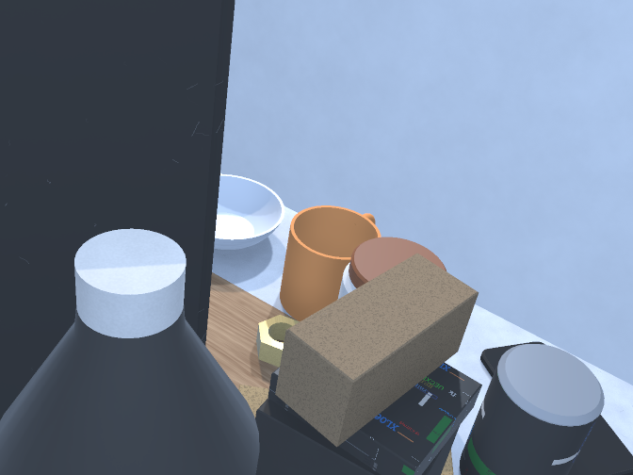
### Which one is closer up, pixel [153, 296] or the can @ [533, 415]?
pixel [153, 296]

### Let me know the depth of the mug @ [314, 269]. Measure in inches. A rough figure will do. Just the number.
25

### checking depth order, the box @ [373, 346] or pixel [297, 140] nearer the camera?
box @ [373, 346]

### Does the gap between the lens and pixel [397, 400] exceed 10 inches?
yes

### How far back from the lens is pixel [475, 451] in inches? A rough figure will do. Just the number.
21

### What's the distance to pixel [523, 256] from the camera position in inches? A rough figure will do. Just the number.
37

